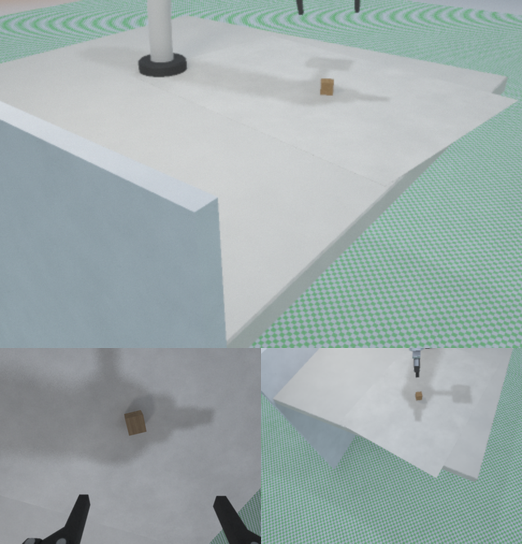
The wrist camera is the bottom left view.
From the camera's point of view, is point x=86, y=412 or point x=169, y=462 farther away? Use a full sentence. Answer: Measured from the camera, the farther of point x=169, y=462 and point x=86, y=412 is point x=169, y=462.
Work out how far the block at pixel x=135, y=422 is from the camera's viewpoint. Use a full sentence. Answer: The camera depth at the block at pixel x=135, y=422 is 212 mm.
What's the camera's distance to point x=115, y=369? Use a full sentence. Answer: From the lens, point x=115, y=369 is about 206 mm away.
